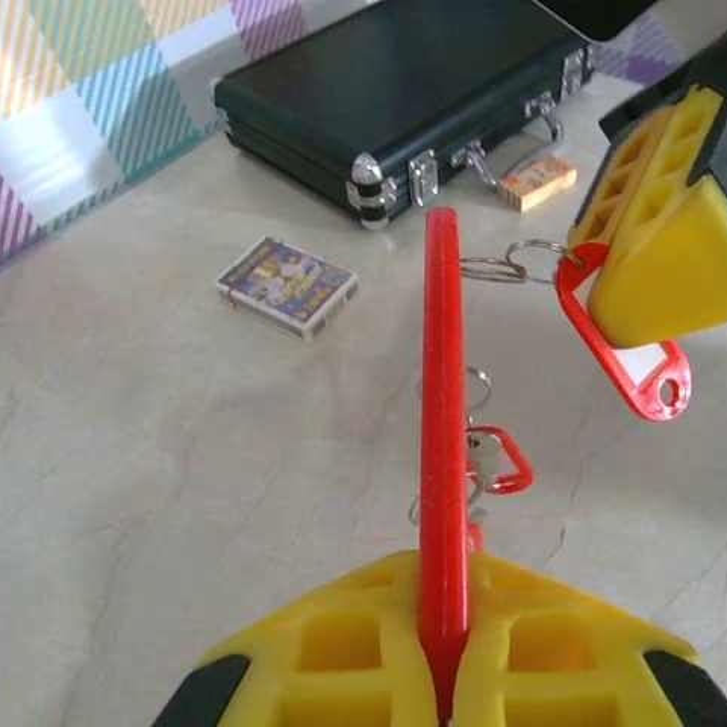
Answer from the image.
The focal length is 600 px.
If a photographer sorted just the small wooden block at pixel (529, 188) and the red key tag at pixel (656, 393) into near and far layers, would the small wooden block at pixel (529, 188) go in the background or the foreground?

the background

If the robot turned its wrist camera as little as possible so that the small wooden block at pixel (529, 188) ended up dead centre, would it turn left or right?

right

Assuming identical actual sizes, which would cover fewer pixels: the red key tag at pixel (656, 393) or the small wooden block at pixel (529, 188)?

the small wooden block

Which side of the photo is the small wooden block at pixel (529, 188) on, right or left?

right

